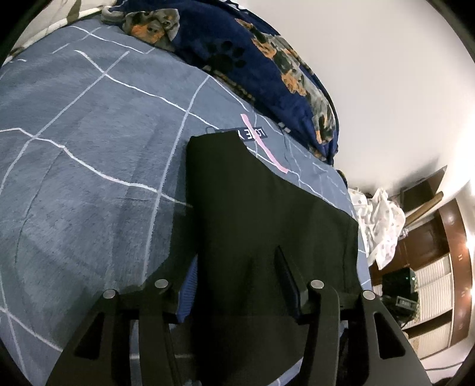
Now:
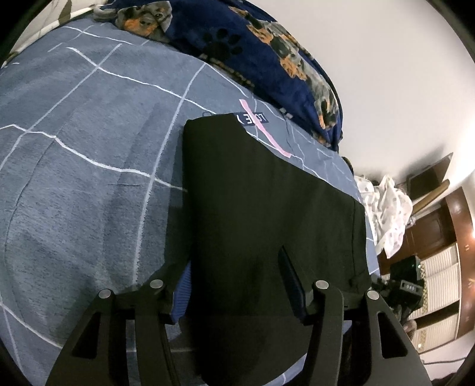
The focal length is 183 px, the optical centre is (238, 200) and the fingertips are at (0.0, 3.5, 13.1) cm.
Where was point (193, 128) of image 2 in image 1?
[197, 145]
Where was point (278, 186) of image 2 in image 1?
[277, 203]
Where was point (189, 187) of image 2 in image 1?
[194, 202]
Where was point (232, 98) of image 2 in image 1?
[233, 112]
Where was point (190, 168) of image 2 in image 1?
[194, 184]
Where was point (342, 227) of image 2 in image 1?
[336, 242]
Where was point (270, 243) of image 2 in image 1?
[268, 252]
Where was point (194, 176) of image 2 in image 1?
[198, 191]
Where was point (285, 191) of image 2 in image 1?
[283, 209]
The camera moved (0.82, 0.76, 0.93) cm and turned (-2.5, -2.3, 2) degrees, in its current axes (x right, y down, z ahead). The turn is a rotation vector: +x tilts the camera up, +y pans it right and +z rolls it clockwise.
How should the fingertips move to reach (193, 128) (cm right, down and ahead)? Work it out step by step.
In image 1: (197, 145)
Lens distortion: too large to triangulate
Depth by eye ≈ 15.5 cm
Right of the camera ≈ -4.1 cm
Down from the camera ≈ -6.6 cm
Offset = (right, down, depth) - fingertips = (-4.1, -6.6, 15.5) - (0.0, 3.5, 13.1) = (-4.1, -10.1, 2.4) cm
Between the fingers? no
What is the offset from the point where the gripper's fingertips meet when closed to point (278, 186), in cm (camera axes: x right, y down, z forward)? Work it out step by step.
In image 1: (277, 203)
Lens distortion: small
With the camera's turn undone = (277, 203) rotated by (2.5, 2.3, -2) degrees = (285, 193)
Disparity in x = 285 - 278 = 7 px, too small to triangulate
Depth by eye ≈ 18.2 cm
Right of the camera ≈ 4.1 cm
Down from the camera ≈ -1.5 cm
Offset = (right, down, depth) - fingertips = (4.1, -1.5, 18.2) - (0.0, 3.5, 13.1) = (4.1, -5.0, 5.1) cm
Between the fingers? no
